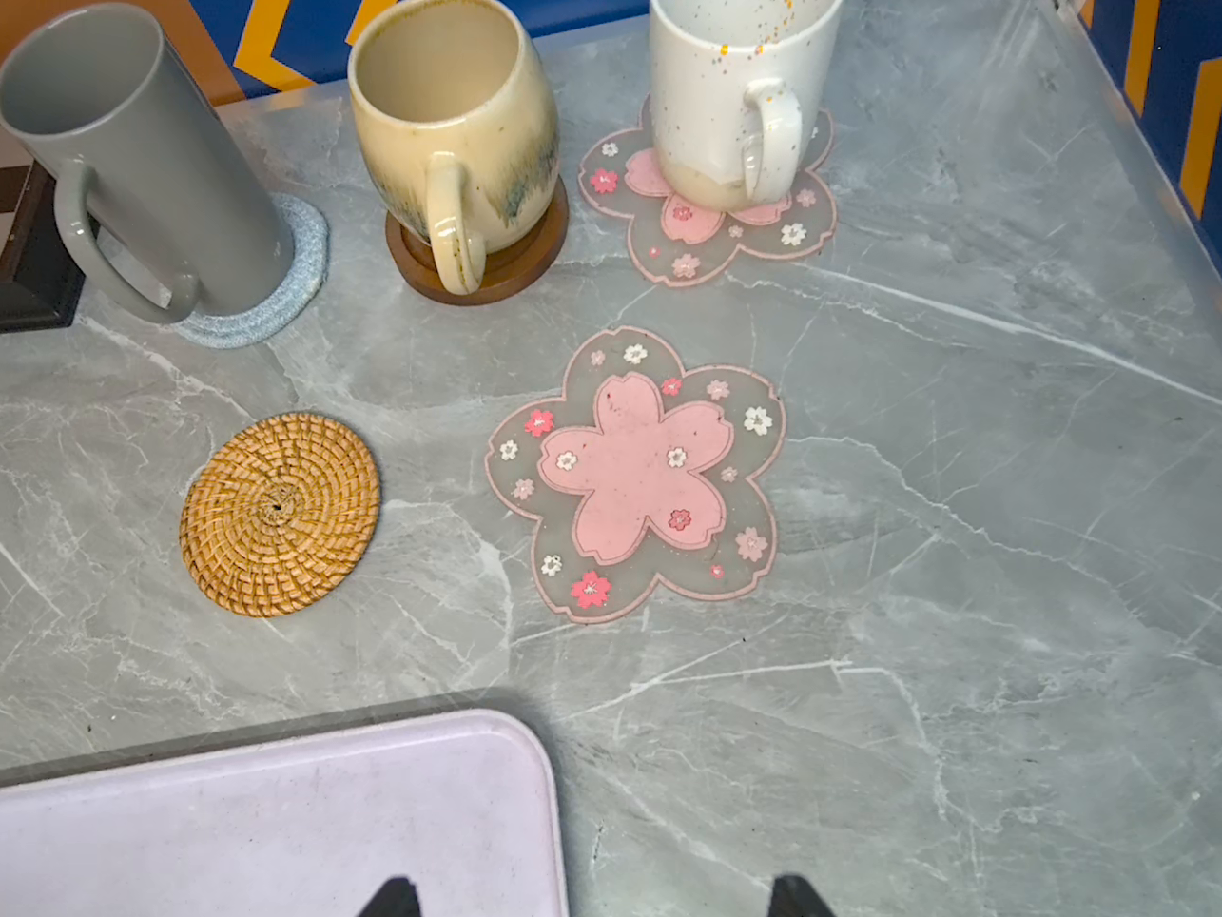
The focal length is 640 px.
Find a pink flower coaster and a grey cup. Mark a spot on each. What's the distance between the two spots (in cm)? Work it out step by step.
Pink flower coaster: pixel (630, 459), depth ~ 33.0 cm
Grey cup: pixel (142, 166), depth ~ 29.4 cm
Offset in the image plane ~ 25.6 cm
Depth offset = 33.0 - 29.4 = 3.6 cm
Total distance = sqrt(offset in the image plane**2 + depth offset**2) = sqrt(25.6**2 + 3.6**2) = 25.9 cm
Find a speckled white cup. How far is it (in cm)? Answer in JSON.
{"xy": [763, 107], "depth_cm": 27.8}
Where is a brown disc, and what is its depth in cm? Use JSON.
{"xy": [515, 265], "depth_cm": 36.5}
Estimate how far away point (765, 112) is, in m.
0.28
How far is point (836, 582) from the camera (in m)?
0.30
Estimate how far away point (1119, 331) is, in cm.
32.7
